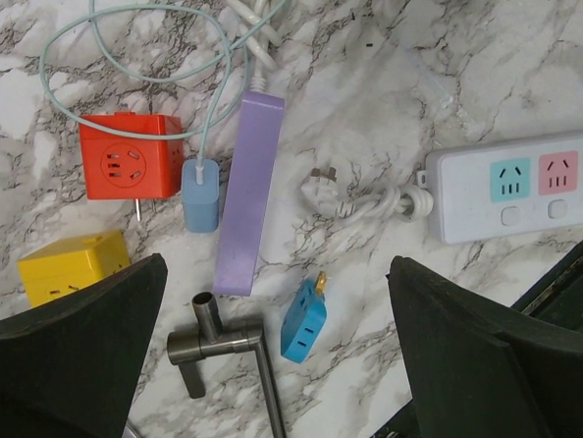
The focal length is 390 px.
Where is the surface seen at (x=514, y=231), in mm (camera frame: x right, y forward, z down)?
(192, 327, 11)

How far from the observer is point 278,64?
1.034 feet

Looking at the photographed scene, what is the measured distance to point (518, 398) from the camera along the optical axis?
6.4cm

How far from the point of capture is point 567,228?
1.186 ft

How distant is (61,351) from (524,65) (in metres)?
0.384

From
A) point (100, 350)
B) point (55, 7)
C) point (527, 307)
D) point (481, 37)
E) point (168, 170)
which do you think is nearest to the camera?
point (100, 350)

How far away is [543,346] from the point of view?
6.3cm

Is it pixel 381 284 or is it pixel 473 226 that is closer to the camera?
pixel 473 226

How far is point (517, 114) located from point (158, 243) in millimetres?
338

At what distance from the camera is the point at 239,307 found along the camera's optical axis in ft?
1.184

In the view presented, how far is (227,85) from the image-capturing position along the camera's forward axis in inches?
12.48

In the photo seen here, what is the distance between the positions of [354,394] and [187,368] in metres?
0.169

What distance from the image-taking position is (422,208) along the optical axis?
318mm

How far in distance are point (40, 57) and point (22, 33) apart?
2.1 cm

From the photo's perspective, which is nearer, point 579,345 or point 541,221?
point 579,345

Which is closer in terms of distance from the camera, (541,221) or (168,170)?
(168,170)

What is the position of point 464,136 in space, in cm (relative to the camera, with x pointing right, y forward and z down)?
(15.3, 33.7, -7.2)

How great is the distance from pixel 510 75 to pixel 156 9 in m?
0.300

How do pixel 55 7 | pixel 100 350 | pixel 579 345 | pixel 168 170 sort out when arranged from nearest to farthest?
pixel 579 345, pixel 100 350, pixel 168 170, pixel 55 7

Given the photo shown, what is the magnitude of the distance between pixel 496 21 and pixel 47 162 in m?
0.395

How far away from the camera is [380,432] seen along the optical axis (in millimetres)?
403

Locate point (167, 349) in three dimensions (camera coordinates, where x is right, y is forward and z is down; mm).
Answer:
(-109, 337, 114)

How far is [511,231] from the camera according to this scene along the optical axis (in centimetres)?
32.7
